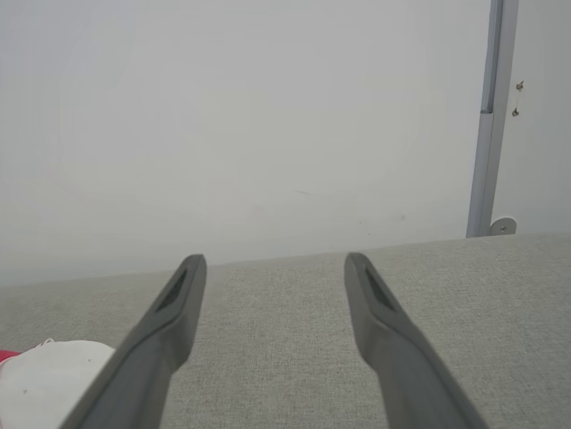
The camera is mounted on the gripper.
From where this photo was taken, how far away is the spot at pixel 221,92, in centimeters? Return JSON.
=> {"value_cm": 45.4}
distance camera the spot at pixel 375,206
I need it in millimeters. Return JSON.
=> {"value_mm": 533}
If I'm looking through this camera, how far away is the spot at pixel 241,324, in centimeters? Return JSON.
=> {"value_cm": 30.9}
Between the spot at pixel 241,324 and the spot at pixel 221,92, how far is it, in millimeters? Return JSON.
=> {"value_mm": 303}
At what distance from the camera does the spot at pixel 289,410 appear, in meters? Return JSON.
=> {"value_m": 0.232}
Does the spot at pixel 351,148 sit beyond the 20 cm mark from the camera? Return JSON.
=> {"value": true}
